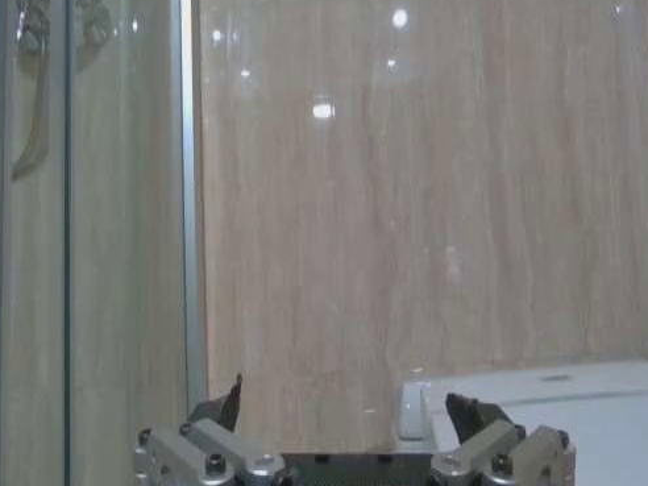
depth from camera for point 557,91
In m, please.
0.88 m
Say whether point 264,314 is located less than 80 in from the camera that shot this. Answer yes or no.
yes
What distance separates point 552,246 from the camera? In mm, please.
839 mm
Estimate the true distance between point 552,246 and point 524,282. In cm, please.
8 cm
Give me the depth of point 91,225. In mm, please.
533 mm
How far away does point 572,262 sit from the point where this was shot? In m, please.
0.83 m
